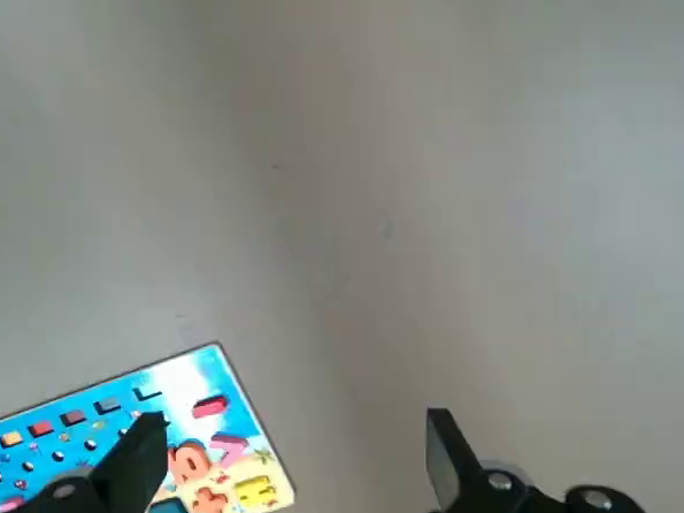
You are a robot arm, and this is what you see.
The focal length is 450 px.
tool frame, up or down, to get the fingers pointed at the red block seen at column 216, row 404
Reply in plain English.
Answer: The gripper should go down.
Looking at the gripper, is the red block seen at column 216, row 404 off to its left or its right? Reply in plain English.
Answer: The red block seen at column 216, row 404? left.
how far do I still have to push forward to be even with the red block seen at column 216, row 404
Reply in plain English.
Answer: Estimated 23.9 cm.
